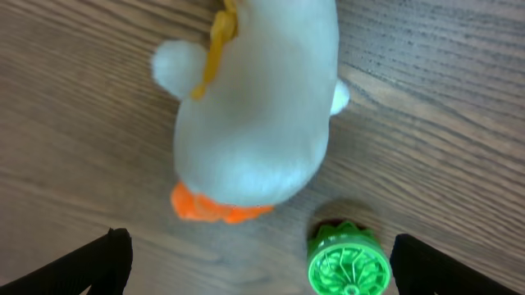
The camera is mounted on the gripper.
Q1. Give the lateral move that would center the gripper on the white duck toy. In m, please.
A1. Left: 0.002 meters.

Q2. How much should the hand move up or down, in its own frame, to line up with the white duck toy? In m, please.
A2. Up: 0.041 meters.

